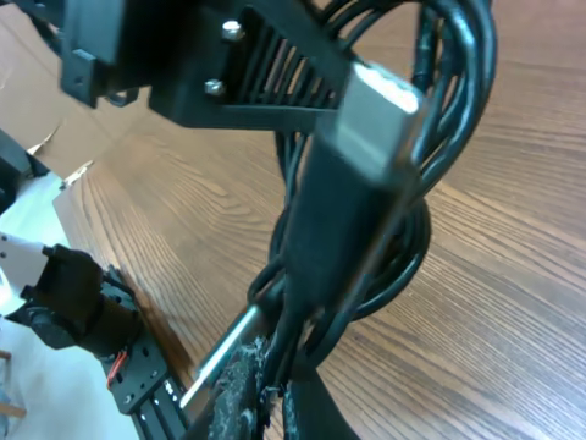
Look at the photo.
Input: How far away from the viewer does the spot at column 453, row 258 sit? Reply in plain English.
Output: Somewhere near 39.7 cm.
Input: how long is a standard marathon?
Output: a marathon is about 42.2 kilometres, or 26.2 miles.
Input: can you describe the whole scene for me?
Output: a dark, blurry object and looped black cables fill the middle of the view, with black mechanical parts at the top and bottom. behind them is a brown wood-grain surface. on the left there's some black and white equipment over a pale floor.
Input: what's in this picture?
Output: a close-up of a dark, blocky object and a bundle of black cables by a black gripper, with a wood-grain surface behind them.
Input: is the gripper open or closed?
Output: hard to tell from this view
